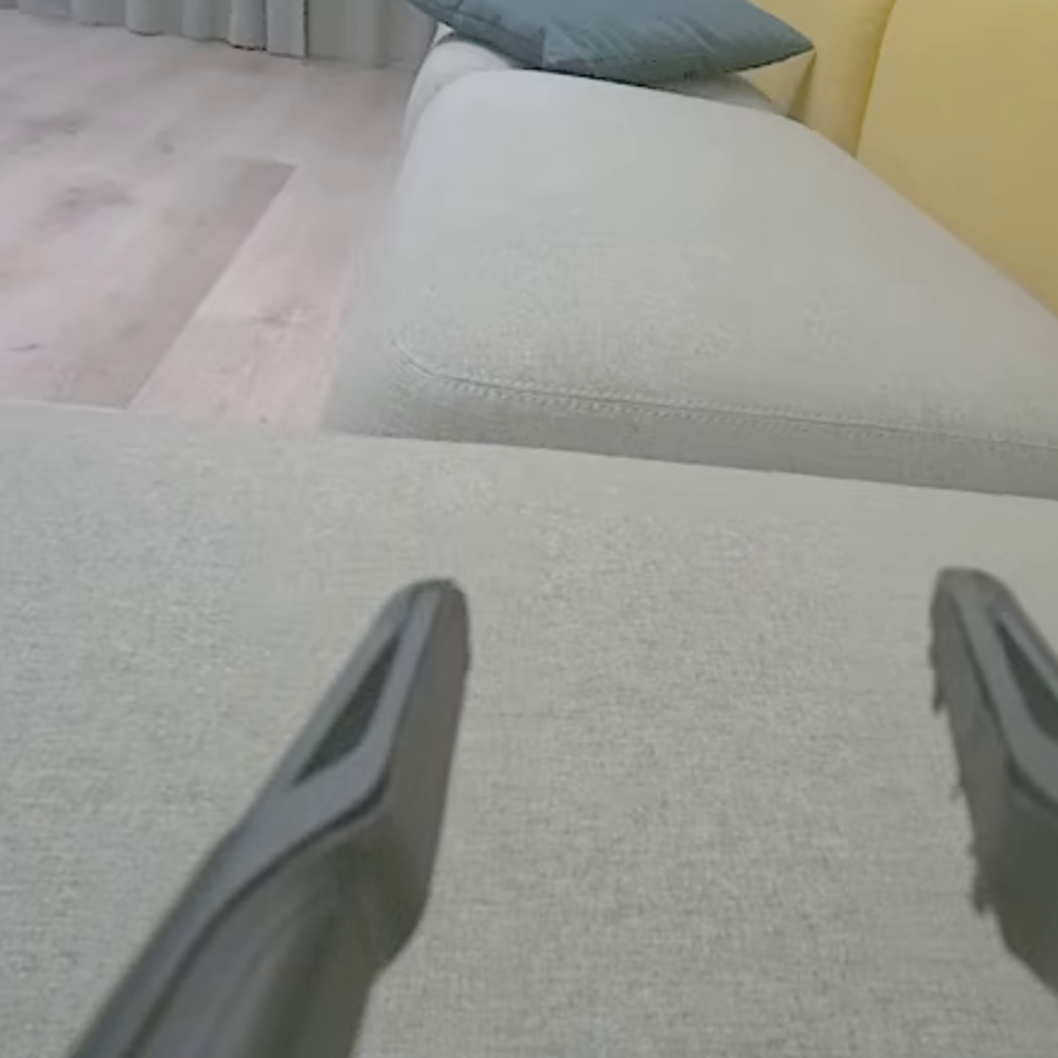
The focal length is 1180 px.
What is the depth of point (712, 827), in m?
0.30
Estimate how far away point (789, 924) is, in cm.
27.5
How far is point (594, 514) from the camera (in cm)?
44.8
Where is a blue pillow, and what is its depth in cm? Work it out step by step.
Location: (625, 20)
Opposite edges: (426, 12), (797, 29)
Size in pixels = sqrt((797 - 426)**2 + (29 - 12)**2) = 371 px
True size ~ 56.8 cm
Depth = focal length * true size / size in pixels = 1180 * 56.8 / 371 = 180.7 cm
